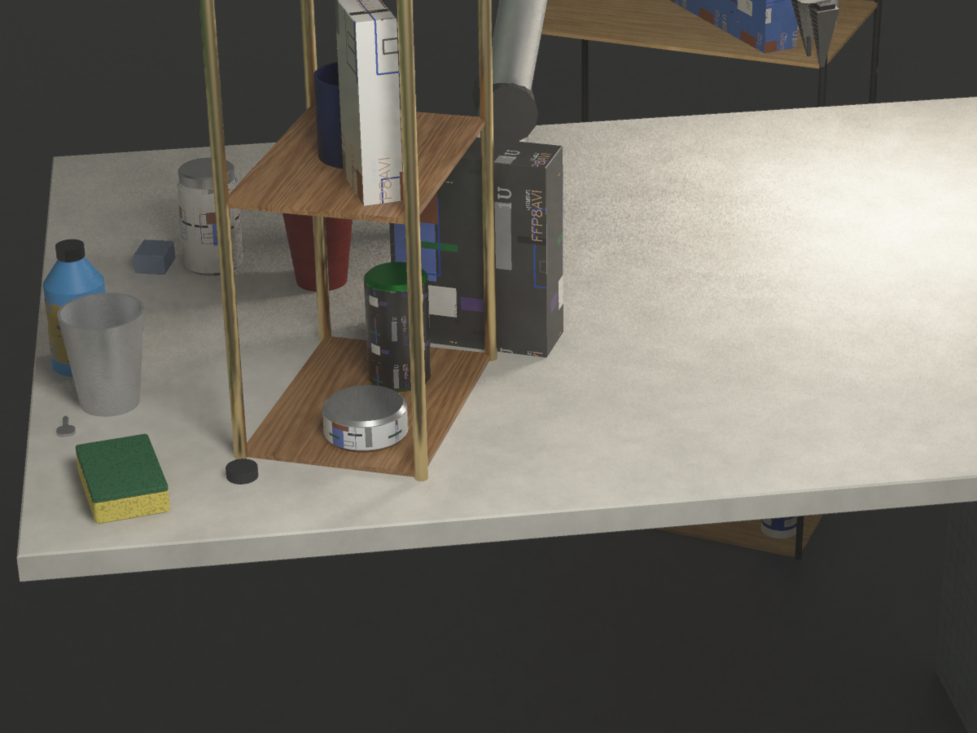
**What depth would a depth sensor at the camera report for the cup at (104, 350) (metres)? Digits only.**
2.35

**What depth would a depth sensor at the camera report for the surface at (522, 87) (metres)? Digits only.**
2.69

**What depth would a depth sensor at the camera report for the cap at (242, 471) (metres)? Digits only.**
2.27

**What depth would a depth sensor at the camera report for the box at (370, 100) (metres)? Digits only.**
2.13

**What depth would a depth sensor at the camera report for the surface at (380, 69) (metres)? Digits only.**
2.12

